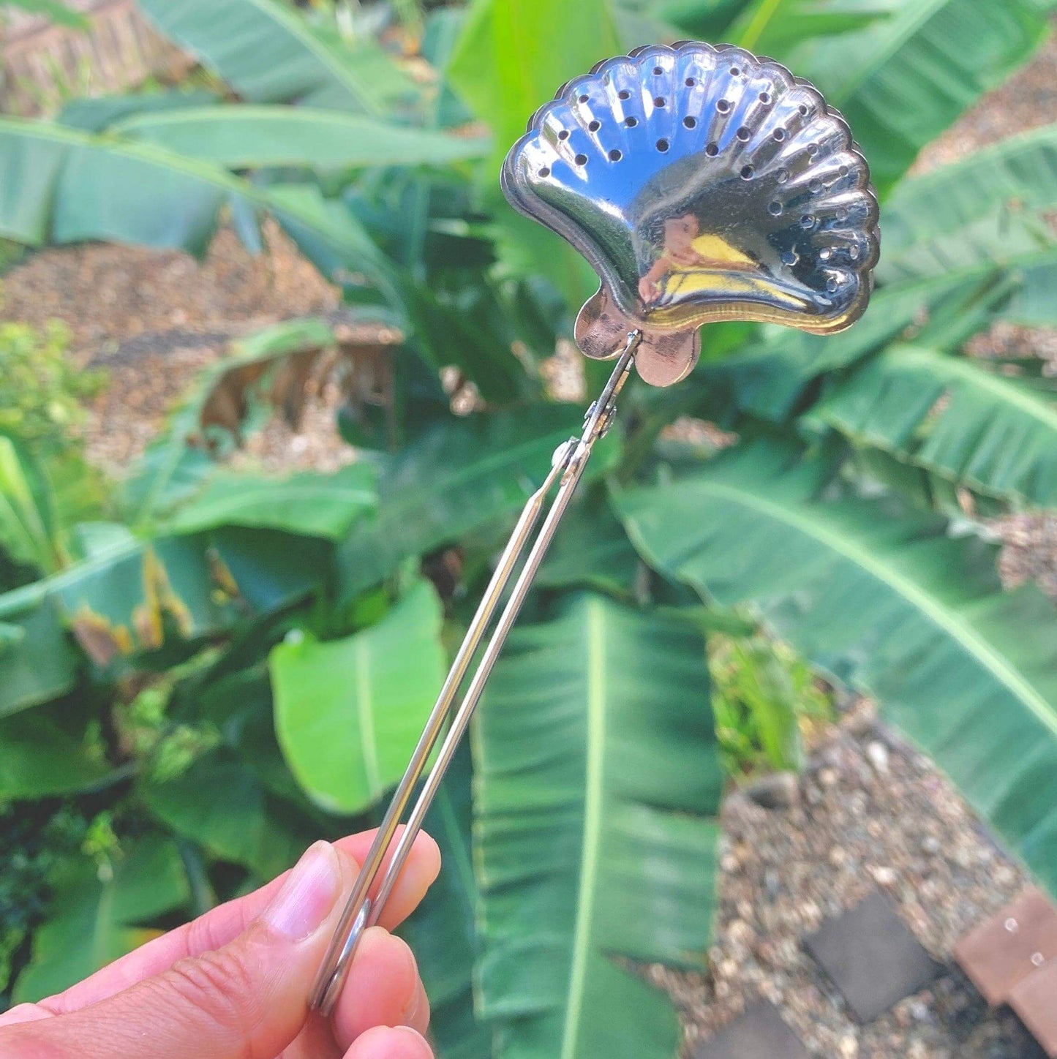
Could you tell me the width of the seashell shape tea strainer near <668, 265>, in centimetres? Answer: 5 cm.
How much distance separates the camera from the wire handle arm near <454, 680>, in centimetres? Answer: 18 cm.
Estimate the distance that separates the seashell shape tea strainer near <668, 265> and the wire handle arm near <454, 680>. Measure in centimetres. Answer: 6 cm.
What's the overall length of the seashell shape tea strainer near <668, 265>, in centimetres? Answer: 14 cm.
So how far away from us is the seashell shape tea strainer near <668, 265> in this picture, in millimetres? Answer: 176 mm.
